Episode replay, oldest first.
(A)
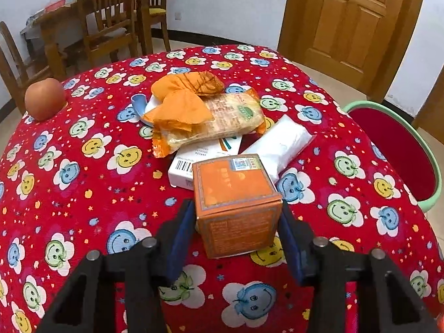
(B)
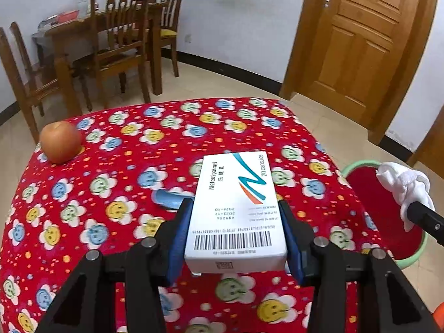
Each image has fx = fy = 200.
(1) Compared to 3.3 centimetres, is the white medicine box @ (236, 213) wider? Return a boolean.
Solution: true
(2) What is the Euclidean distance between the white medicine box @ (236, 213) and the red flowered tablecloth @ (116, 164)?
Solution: Best guess: 23 centimetres.
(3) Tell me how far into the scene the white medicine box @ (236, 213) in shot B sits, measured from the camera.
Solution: The white medicine box @ (236, 213) in shot B sits about 10 centimetres away.
